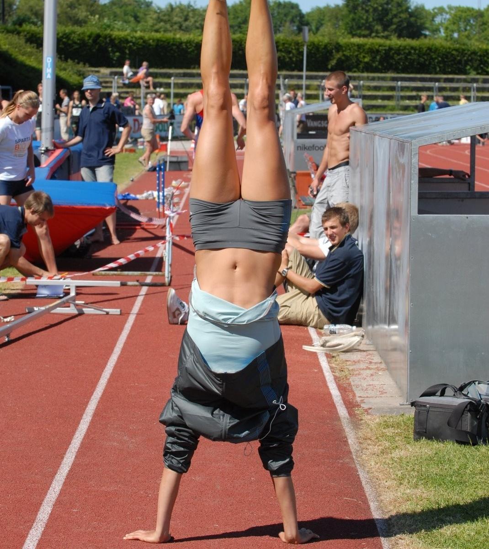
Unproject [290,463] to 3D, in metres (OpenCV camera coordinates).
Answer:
(0.22, 0.88, 3.70)

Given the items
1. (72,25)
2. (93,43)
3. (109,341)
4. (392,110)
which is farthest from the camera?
(72,25)

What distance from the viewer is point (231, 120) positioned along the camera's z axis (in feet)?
11.4

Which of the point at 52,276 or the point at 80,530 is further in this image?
the point at 52,276

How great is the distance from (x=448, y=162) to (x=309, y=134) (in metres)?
13.2

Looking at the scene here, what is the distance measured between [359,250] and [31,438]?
3770 mm

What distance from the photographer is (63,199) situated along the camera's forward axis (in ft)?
32.8

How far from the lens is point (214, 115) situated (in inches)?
133

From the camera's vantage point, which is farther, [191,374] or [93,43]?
[93,43]

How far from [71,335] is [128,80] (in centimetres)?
3802

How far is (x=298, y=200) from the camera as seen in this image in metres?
15.7

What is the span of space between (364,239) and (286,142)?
11.1 metres

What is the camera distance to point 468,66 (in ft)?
201

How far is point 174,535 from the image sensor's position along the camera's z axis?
159 inches

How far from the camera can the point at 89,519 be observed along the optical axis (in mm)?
4227

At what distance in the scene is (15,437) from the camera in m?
5.35

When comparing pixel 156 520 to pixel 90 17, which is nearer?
pixel 156 520

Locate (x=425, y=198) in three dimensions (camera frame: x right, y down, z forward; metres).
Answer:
(1.89, -0.79, 8.31)

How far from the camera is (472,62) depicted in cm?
6094

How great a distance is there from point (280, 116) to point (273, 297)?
33425 millimetres

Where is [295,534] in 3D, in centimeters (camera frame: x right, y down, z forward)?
(25, 126, 385)

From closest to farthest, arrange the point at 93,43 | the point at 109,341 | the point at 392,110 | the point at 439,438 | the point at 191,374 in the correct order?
the point at 191,374, the point at 439,438, the point at 109,341, the point at 392,110, the point at 93,43

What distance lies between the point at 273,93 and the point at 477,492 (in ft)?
8.34
